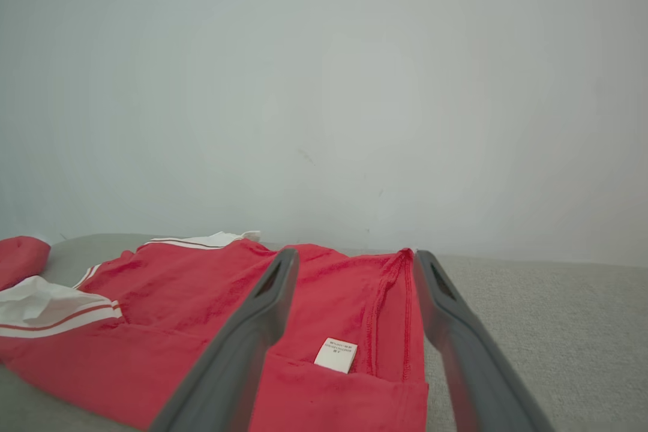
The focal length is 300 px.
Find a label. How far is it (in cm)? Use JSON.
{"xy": [335, 355], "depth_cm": 22.7}
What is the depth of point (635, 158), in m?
0.508
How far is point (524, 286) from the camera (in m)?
0.321
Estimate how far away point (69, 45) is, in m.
0.641
